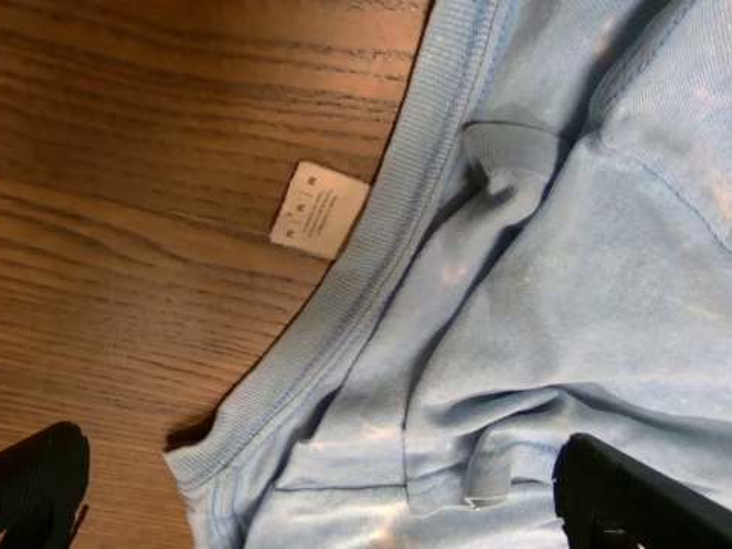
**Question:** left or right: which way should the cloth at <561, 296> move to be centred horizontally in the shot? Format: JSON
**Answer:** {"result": "left"}

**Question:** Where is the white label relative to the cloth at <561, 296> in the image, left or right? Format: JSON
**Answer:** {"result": "left"}

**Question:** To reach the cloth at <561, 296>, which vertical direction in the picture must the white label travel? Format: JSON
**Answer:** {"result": "down"}

